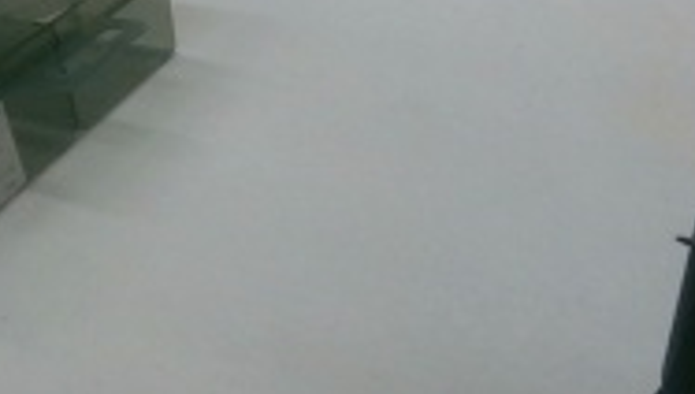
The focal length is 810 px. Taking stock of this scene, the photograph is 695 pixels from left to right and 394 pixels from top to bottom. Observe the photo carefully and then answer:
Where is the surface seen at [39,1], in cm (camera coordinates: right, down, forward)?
(-9.3, -5.9, 23.8)

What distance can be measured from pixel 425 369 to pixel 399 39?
15.9 centimetres

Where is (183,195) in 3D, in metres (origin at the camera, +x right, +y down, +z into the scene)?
(-0.049, -0.001, 0.239)

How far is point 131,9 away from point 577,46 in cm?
15.6

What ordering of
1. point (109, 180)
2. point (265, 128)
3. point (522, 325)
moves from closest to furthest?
point (522, 325) < point (109, 180) < point (265, 128)

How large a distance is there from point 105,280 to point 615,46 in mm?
195

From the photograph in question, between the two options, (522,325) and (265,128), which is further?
(265,128)

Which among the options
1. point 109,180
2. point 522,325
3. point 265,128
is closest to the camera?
point 522,325

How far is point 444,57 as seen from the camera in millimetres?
299

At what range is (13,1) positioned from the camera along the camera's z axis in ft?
0.75

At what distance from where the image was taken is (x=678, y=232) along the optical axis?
0.726ft

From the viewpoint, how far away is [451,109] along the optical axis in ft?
0.89

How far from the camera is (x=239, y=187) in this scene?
0.24 metres

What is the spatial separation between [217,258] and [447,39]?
13.8 cm

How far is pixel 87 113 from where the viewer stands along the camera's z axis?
0.872ft

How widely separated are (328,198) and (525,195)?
5.5 centimetres

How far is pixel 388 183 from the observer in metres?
0.24

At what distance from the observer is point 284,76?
0.962 feet

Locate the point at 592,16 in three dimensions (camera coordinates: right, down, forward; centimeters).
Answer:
(8.8, -6.6, 31.9)

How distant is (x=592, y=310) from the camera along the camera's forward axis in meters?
0.20

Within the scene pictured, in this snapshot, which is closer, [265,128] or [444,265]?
[444,265]

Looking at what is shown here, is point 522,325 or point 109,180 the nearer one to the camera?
point 522,325

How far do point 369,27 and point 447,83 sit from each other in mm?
50
